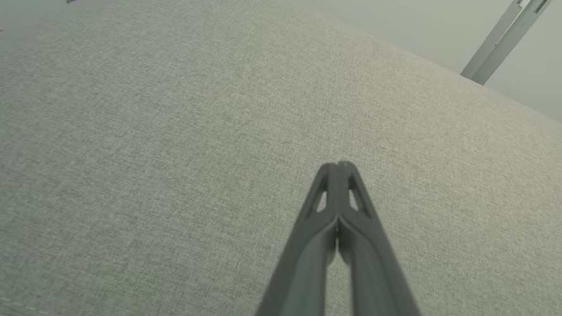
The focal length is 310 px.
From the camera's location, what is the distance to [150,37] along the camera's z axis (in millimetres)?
297

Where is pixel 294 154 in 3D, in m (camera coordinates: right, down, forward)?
(0.011, -0.003, 0.235)

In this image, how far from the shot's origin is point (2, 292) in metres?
0.159

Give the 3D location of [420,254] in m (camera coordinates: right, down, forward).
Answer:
(0.098, 0.068, 0.205)

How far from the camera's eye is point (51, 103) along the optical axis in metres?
0.222

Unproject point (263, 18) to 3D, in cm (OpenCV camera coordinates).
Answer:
(-2.0, -17.2, 38.3)

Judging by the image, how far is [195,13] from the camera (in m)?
0.350

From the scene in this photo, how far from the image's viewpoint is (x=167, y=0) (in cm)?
36.3

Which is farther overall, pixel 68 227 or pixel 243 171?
pixel 243 171

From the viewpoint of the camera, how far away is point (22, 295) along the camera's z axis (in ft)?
0.523

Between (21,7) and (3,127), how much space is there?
1.989 ft

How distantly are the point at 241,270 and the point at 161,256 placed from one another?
1.71 inches

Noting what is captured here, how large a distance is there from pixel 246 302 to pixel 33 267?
0.107m

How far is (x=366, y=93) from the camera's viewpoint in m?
0.314

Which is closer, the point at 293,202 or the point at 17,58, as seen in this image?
the point at 293,202

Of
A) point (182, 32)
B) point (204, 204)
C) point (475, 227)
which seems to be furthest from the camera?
point (182, 32)

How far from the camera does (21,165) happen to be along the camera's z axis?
190 millimetres

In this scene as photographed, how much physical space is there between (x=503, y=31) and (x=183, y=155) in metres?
0.788

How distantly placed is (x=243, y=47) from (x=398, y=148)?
0.599 ft

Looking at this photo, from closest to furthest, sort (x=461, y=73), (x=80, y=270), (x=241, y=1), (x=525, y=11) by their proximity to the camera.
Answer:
(x=80, y=270) → (x=241, y=1) → (x=525, y=11) → (x=461, y=73)

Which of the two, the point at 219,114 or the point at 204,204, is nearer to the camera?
the point at 204,204

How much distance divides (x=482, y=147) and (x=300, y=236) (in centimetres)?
31.0

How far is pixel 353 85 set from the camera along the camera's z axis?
318mm
